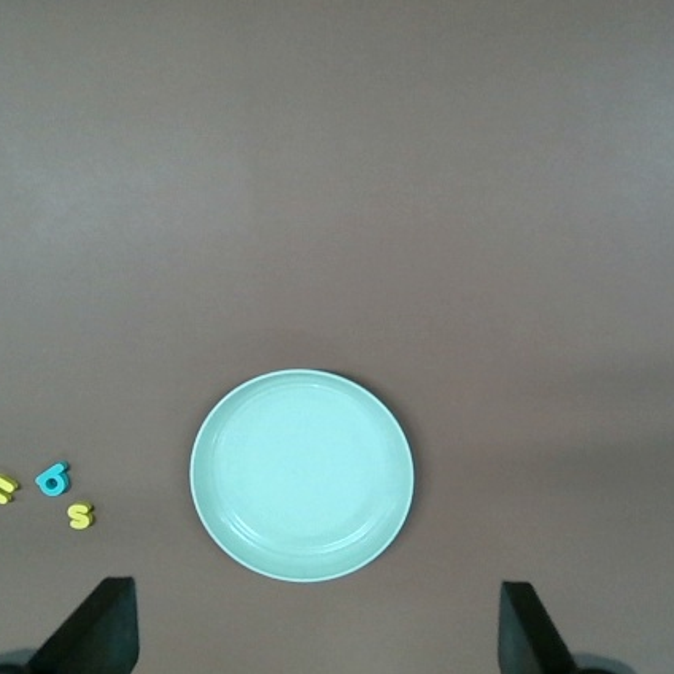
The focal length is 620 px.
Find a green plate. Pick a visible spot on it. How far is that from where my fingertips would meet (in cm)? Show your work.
Where the fingertips would meet: at (324, 595), depth ≈ 16.4 cm
Green plate: at (301, 476), depth ≈ 56.6 cm
Ahead = object depth - fingertip depth = 56.6 - 16.4 = 40.2 cm
Right of the fingertips ≈ -4.8 cm
Down from the fingertips ≈ 3.7 cm
Total distance = √(ahead² + right² + down²) = √(40.2² + (-4.8)² + 3.7²) = 40.7 cm
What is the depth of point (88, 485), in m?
0.581
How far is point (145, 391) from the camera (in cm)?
56.1
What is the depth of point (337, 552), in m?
0.573
